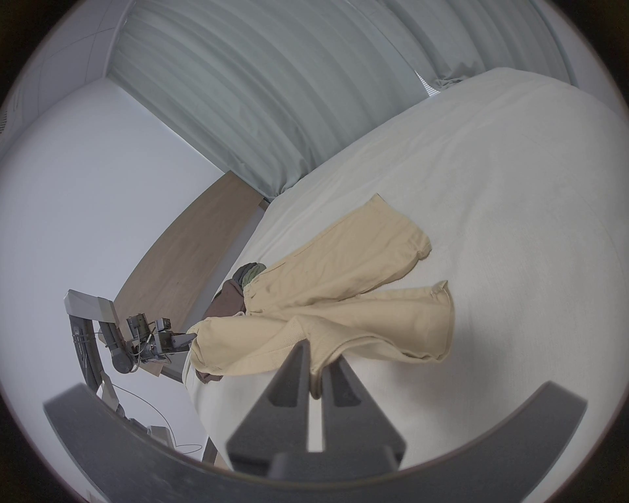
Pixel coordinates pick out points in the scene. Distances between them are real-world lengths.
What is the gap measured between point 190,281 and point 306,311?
923 mm

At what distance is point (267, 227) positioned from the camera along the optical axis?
38.84 inches

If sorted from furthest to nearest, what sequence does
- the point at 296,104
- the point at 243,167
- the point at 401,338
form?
the point at 243,167, the point at 296,104, the point at 401,338

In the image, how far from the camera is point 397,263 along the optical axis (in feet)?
0.734

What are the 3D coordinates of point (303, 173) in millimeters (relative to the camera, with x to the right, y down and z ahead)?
(-76, -599, 1217)

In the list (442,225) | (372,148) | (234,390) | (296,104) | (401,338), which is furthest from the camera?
(296,104)

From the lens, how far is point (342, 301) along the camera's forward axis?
26.5 cm

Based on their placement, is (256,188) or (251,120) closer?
(251,120)

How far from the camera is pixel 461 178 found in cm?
23.3

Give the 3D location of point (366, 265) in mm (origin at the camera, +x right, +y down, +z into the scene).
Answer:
(79, 20, 248)

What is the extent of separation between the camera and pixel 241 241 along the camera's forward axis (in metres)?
1.204

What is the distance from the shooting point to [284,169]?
4.082ft

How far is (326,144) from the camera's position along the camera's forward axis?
1.042m

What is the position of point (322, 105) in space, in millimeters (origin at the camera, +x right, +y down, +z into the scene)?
(57, -895, 837)

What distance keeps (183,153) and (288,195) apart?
3.307 ft

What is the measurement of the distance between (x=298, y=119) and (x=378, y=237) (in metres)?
1.081

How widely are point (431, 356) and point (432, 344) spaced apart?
12mm

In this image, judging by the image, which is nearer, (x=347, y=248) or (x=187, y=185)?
(x=347, y=248)

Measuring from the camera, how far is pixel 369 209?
14.90 inches

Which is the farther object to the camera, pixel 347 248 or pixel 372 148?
pixel 372 148

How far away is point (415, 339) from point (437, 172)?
1.104 ft

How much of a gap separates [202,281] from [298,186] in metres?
0.874

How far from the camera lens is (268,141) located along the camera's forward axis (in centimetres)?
108.2
